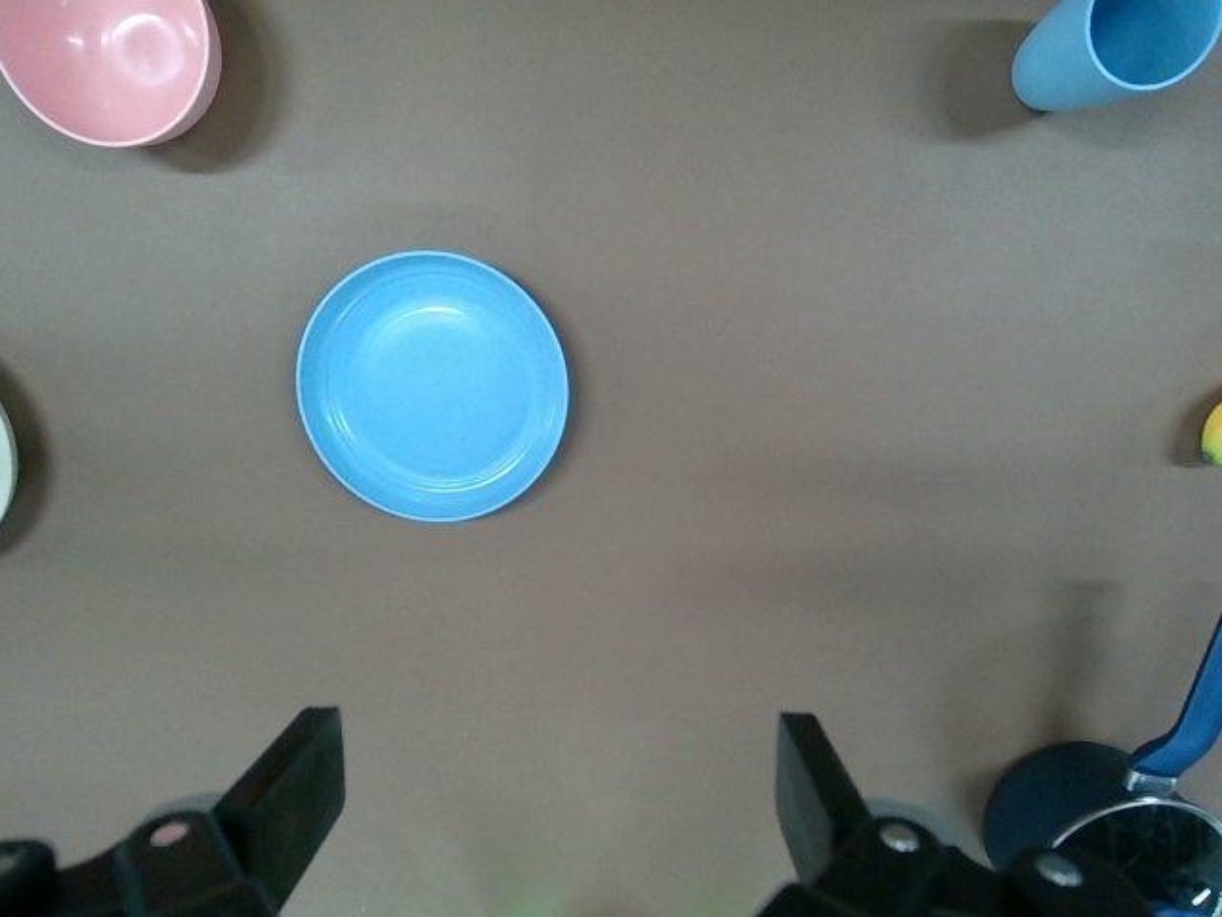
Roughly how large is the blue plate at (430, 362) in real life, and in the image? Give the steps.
True size ≈ 19.7 cm
Edges: (296, 386), (568, 386)
Size in the image = 568 - 296 = 272 px
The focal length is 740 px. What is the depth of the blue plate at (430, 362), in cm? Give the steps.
Distance = focal length * true size / size in the image = 740 * 19.7 / 272 = 53.6 cm
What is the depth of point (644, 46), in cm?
50.8
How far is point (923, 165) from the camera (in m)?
0.524
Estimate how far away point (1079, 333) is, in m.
0.548
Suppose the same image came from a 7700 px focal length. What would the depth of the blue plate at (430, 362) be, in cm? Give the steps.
Distance = focal length * true size / size in the image = 7700 * 19.7 / 272 = 557.7 cm
